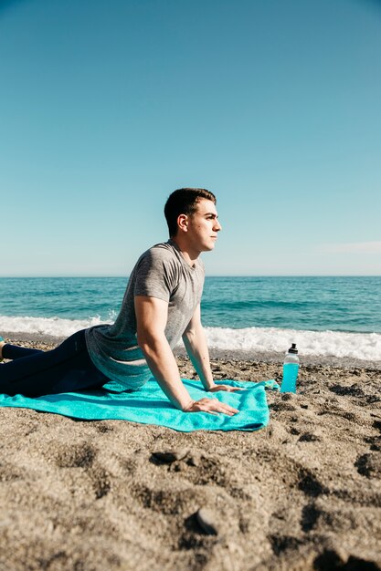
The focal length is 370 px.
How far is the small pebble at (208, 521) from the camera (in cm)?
166.3
